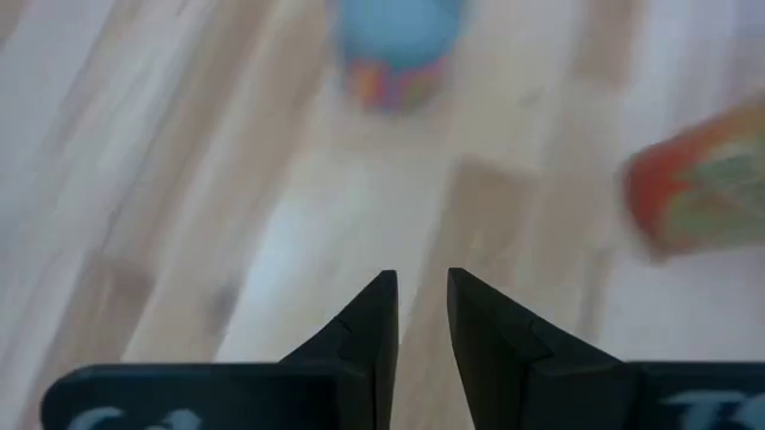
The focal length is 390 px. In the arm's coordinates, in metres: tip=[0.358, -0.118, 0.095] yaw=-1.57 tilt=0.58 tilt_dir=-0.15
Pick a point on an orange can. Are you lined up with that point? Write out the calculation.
Orange can: at (667, 191)
Going straight down, the gripper lands at: (387, 296)
Offset right in the image ≈ 0.141 m
Offset up in the image ≈ 0.052 m
Image right, in the arm's axes = (cos(yaw), sin(yaw)) = (cos(-1.57), sin(-1.57)) = (0.001, -1.000)
Image up, in the arm's axes = (-sin(yaw), cos(yaw)) = (1.000, 0.001)
Move = offset right × image right + offset up × image up = 0.141 × (0.001, -1.000) + 0.052 × (1.000, 0.001) = (0.052, -0.141) m
Goal = tip + move = (0.358, -0.118) + (0.052, -0.141) = (0.410, -0.259) m
Length of the move = √(0.052² + (-0.141)²) = 0.150 m
Lined up (within 0.02 m)? 0.150 ≥ 0.02, so no
